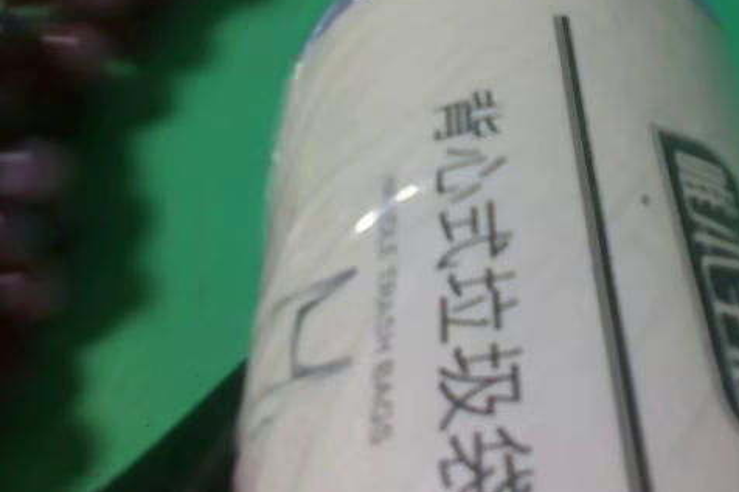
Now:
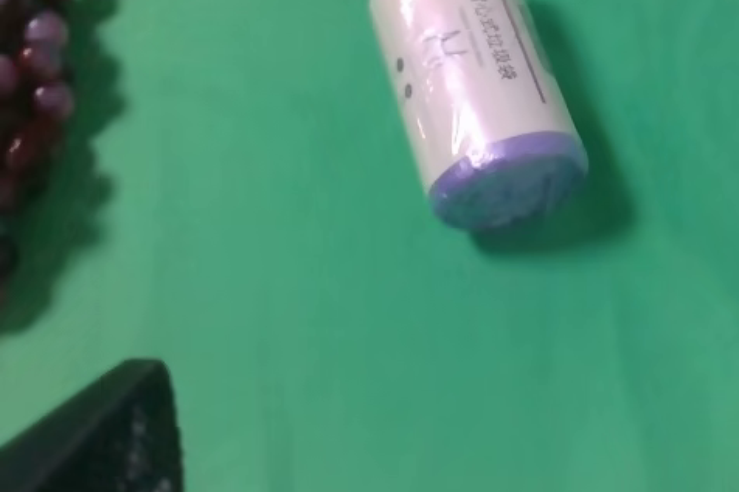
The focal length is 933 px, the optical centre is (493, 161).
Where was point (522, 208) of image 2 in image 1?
out of view
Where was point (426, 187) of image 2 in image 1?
out of view
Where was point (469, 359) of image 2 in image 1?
out of view
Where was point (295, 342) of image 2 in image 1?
out of view
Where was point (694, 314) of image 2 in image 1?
out of view
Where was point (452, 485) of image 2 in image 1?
out of view
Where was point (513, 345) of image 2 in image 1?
out of view
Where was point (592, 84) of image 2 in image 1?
out of view
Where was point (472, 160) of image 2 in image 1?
out of view
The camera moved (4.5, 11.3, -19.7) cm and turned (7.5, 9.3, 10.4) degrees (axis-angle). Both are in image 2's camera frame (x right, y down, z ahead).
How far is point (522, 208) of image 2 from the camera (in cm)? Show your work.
Match in image 1: out of view, so can't triangulate
Depth by eye: about 37.1 cm
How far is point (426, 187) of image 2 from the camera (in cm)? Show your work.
Match in image 1: out of view, so can't triangulate
Depth by eye: about 35.5 cm
